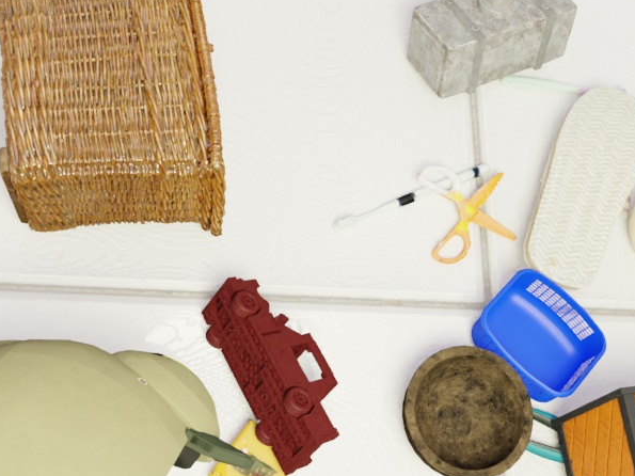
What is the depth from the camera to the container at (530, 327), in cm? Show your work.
Edge pixels: (494, 296), (584, 379)
Actual size across the line of sight ~ 12.0 cm
Apparent size = sqrt((584 - 494)**2 + (379 - 296)**2) = 122 px
Focal length ~ 980 px
Depth = focal length * actual size / apparent size = 980 * 12.0 / 122 = 96.4 cm
